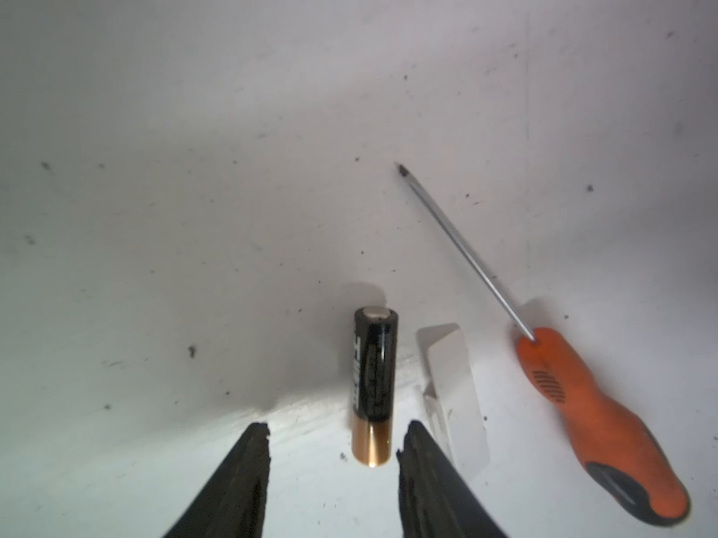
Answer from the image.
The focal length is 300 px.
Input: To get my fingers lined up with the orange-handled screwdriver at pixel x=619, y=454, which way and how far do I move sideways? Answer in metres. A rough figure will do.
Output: right by 0.10 metres
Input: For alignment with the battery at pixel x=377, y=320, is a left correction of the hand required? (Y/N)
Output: N
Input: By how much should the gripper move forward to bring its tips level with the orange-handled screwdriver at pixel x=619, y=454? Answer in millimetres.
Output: 5 millimetres
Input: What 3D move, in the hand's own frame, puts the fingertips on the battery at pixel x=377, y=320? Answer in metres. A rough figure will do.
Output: right by 0.01 metres, up by 0.03 metres and forward by 0.01 metres
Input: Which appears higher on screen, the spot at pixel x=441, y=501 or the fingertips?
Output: the fingertips
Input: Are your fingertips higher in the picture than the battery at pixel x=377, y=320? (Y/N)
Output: N
